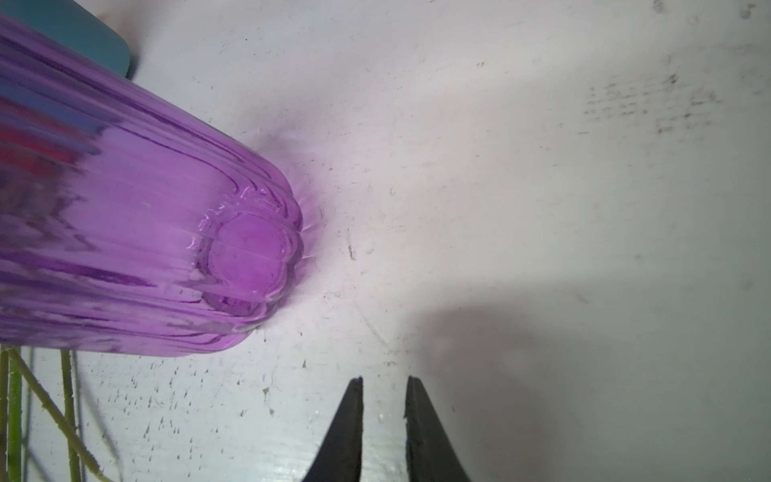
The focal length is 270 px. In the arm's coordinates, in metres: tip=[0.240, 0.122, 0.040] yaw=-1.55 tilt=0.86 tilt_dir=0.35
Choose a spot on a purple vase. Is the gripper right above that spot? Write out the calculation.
Purple vase: pixel (94, 276)
Going straight down, the gripper lands at: (405, 379)
Error right in the picture ≈ -0.071 m
Error up in the picture ≈ 0.033 m
Picture right, in the arm's axes = (cos(yaw), sin(yaw)) = (cos(-1.55), sin(-1.55)) = (0.021, -1.000)
Picture up, in the arm's axes = (-sin(yaw), cos(yaw)) = (1.000, 0.021)
Move = error right · picture right + error up · picture up = -0.071 · (0.021, -1.000) + 0.033 · (1.000, 0.021) = (0.032, 0.072) m
New position = tip + move = (0.240, 0.122) + (0.032, 0.072) = (0.272, 0.194) m
Length of the move = √(0.032² + 0.072²) = 0.079 m
Lined up (within 0.02 m)? 0.079 ≥ 0.02, so no
